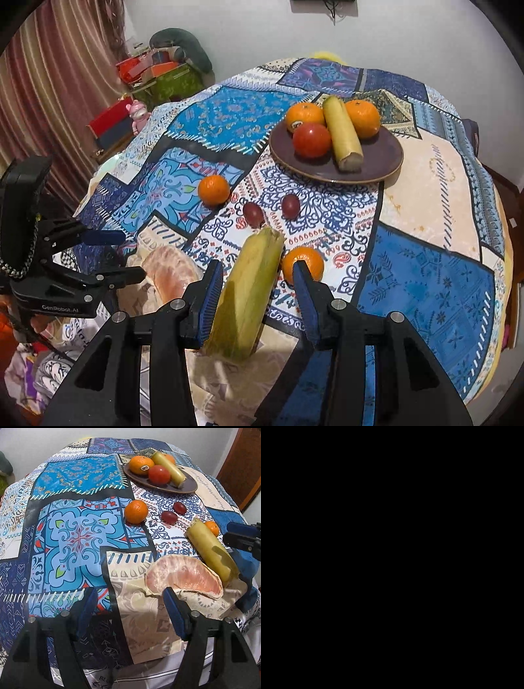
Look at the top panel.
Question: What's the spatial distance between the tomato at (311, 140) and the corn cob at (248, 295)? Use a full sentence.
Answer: The real-world distance between the tomato at (311, 140) and the corn cob at (248, 295) is approximately 18.5 centimetres.

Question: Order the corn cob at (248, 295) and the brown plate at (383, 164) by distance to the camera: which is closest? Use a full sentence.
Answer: In the comparison between the corn cob at (248, 295) and the brown plate at (383, 164), the closer to the camera is the corn cob.

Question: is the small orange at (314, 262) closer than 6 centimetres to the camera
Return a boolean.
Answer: False

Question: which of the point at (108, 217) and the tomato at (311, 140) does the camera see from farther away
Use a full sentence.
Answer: Between the tomato at (311, 140) and the point at (108, 217), the one that lies farther from the camera is the point at (108, 217).

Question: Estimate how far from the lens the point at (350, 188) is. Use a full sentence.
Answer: Relative to the camera, the point at (350, 188) sits at a depth of 21.5 centimetres.

